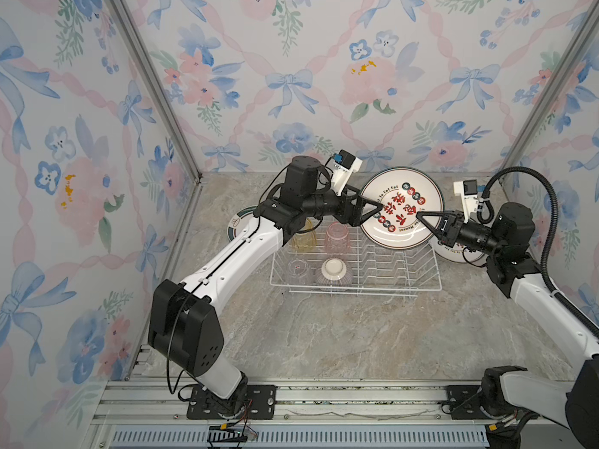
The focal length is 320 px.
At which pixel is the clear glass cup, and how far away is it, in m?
(297, 267), 0.861 m
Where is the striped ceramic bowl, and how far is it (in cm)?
(334, 269), 89.3 cm
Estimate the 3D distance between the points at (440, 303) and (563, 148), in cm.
59.1
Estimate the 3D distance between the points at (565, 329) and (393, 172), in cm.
41.1
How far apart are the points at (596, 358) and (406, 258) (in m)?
0.567
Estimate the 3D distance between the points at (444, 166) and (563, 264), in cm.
51.5
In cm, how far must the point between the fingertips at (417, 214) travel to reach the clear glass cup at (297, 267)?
34.4
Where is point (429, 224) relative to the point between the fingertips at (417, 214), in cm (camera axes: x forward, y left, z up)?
-1.5, -2.4, -2.1
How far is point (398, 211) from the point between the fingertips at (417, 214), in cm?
4.6
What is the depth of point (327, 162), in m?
0.668
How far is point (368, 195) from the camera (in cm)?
73.8
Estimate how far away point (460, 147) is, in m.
1.177
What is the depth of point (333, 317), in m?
0.886
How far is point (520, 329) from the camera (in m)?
0.871
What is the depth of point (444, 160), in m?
1.216
